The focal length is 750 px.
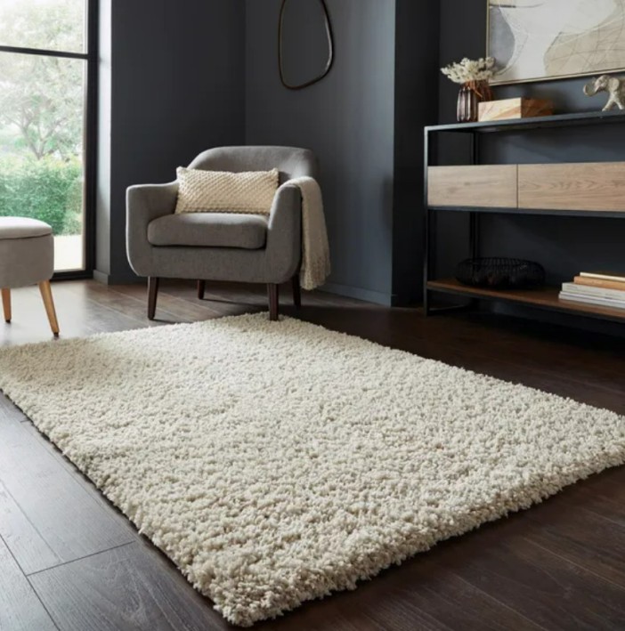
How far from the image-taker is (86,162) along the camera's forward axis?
4590mm

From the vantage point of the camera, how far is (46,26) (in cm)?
437

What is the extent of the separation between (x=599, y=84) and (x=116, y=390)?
7.00 ft

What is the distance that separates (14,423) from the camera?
1997 millimetres

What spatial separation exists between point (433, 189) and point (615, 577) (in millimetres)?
2395

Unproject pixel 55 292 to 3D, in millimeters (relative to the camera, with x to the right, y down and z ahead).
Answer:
(-1416, -128, 4129)

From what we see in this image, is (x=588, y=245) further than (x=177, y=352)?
Yes

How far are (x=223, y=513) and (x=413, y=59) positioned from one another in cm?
291

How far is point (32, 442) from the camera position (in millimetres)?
1855

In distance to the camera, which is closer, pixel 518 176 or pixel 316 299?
pixel 518 176

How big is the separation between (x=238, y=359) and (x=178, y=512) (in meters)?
1.19

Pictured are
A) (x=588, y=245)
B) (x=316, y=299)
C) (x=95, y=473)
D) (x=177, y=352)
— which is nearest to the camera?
(x=95, y=473)

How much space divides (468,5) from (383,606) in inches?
127

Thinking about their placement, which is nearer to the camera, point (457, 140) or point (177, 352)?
point (177, 352)

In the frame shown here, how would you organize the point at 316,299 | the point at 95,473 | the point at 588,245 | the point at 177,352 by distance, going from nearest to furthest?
the point at 95,473
the point at 177,352
the point at 588,245
the point at 316,299

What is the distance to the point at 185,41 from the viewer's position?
4680 millimetres

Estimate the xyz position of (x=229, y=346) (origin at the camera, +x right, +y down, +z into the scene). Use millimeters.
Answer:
(-310, 116, 2789)

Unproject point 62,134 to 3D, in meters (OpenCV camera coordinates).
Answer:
(-1.50, -1.09, 4.50)

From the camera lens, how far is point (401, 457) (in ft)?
5.58

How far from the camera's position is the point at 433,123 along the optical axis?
385 centimetres

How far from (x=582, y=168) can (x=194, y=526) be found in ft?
6.84

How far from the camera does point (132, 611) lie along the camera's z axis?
1141 millimetres

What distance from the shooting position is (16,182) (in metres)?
4.38
